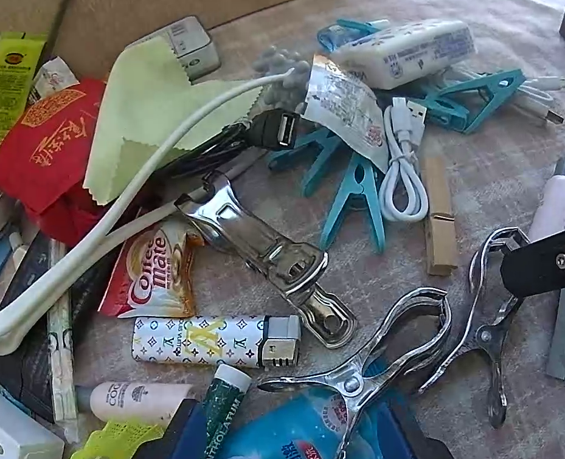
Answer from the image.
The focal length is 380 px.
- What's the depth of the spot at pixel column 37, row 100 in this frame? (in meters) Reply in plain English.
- Along the camera's viewing axis, the spot at pixel column 37, row 100 is 0.256 meters out.
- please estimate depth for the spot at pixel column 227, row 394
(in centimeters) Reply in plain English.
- The spot at pixel column 227, row 394 has a depth from the camera of 13.9 centimeters.
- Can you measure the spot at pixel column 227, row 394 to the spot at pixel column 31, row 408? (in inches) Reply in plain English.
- The Euclidean distance from the spot at pixel column 227, row 394 to the spot at pixel column 31, row 408 measures 5.0 inches.
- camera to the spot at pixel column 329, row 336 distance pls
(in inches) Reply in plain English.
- The spot at pixel column 329, row 336 is at a depth of 6.1 inches.
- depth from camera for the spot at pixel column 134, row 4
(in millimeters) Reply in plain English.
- The spot at pixel column 134, row 4 is at a depth of 254 millimeters.
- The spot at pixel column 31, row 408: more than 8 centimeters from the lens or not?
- Yes
